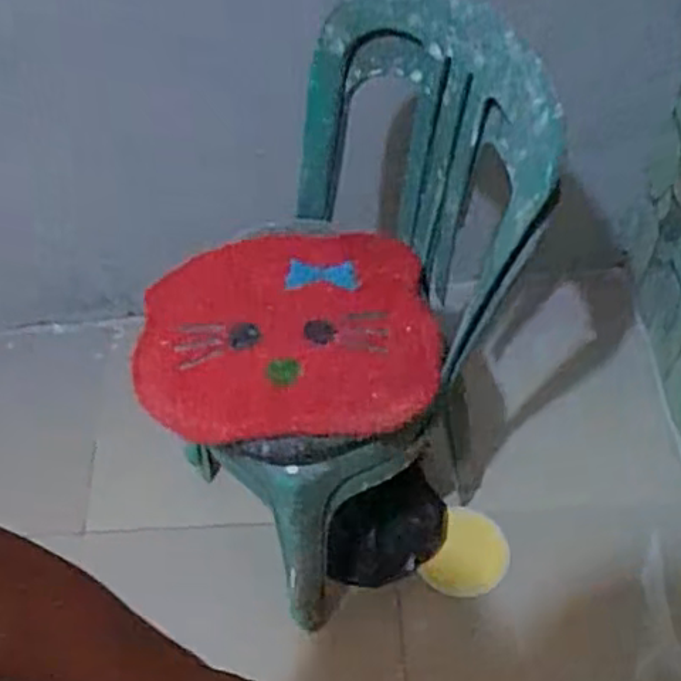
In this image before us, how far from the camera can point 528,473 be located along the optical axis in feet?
5.78

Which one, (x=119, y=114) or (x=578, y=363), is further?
(x=578, y=363)

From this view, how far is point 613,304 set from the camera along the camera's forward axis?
1.85 m

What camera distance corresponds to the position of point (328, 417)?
107.1cm

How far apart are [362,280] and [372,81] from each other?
269mm

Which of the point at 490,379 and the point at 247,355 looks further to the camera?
the point at 490,379

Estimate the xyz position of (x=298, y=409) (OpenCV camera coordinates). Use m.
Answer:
(-0.056, 0.093, 1.080)

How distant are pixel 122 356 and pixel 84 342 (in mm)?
101

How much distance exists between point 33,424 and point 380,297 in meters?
1.01

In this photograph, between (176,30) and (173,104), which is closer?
(176,30)

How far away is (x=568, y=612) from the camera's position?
1.63 meters

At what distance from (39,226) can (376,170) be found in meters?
0.68

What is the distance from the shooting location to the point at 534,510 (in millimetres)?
1729

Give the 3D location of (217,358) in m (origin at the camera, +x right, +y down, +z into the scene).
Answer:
(-0.165, 0.026, 1.104)

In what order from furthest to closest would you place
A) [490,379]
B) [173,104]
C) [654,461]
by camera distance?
[490,379], [654,461], [173,104]

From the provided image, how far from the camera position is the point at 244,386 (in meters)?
1.09

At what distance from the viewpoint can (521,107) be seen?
960 mm

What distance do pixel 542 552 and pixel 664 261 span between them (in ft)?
2.12

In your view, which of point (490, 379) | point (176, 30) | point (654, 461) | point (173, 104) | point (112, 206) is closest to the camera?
point (176, 30)

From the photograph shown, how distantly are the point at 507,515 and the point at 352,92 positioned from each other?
0.95m

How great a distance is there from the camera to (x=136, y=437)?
1.84 m

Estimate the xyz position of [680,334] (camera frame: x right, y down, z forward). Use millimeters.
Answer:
(669, -7, 1662)

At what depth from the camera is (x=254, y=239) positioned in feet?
4.14
